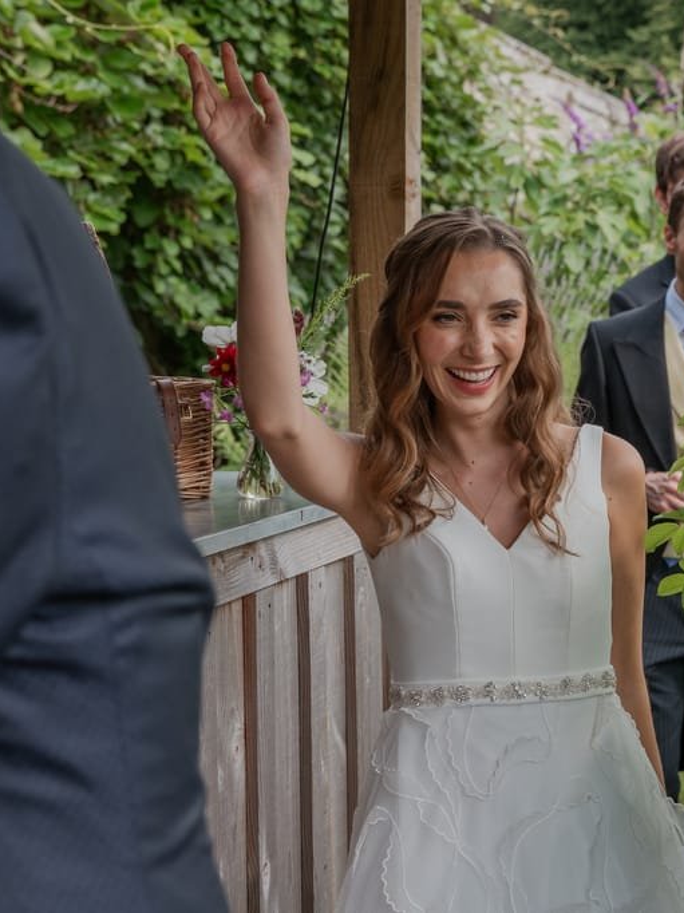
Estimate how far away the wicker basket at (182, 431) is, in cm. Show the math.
Edges: (182, 377), (183, 500)
True size ~ 24.9 cm
Size in pixels = sqrt((183 - 182)**2 + (500 - 377)**2) = 123 px
Focal length ~ 1500 px
Distance from the camera = focal length * true size / size in pixels = 1500 * 24.9 / 123 = 303.7 cm
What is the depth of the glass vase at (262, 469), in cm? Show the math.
Edges: (257, 437), (257, 501)
True size ~ 13.6 cm
Size in pixels = 501 - 437 = 64 px
Distance from the camera = focal length * true size / size in pixels = 1500 * 13.6 / 64 = 318.8 cm
